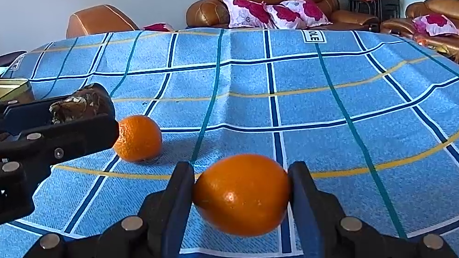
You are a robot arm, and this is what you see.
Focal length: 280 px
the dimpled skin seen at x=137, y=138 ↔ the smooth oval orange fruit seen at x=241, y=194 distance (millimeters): 155
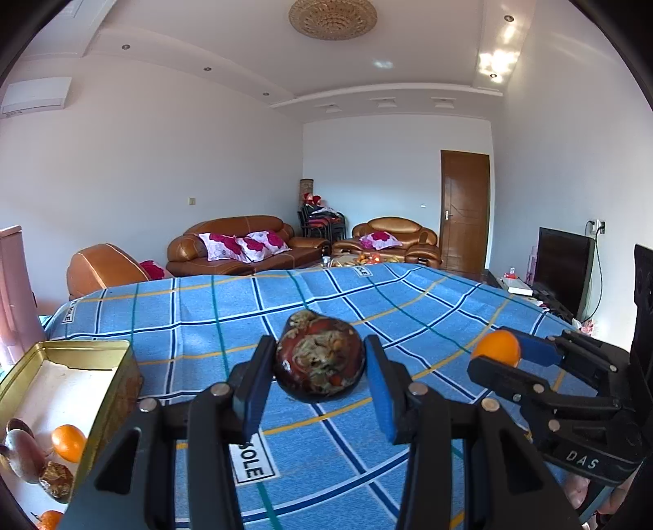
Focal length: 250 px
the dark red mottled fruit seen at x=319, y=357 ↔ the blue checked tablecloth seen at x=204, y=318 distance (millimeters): 340
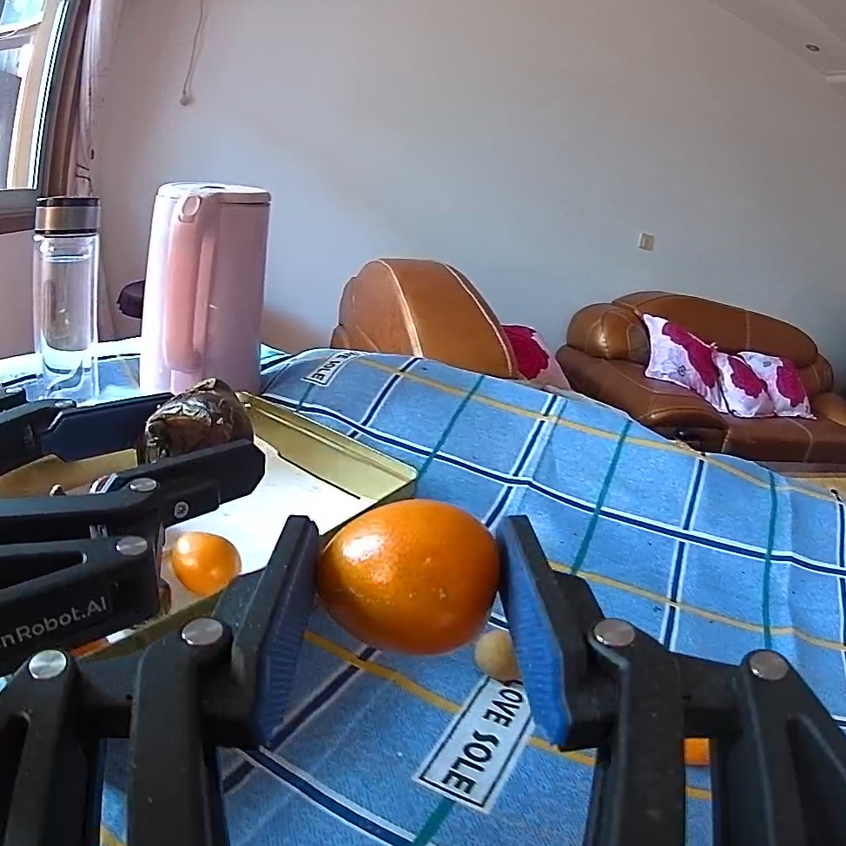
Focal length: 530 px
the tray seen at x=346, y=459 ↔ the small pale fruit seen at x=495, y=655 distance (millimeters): 199
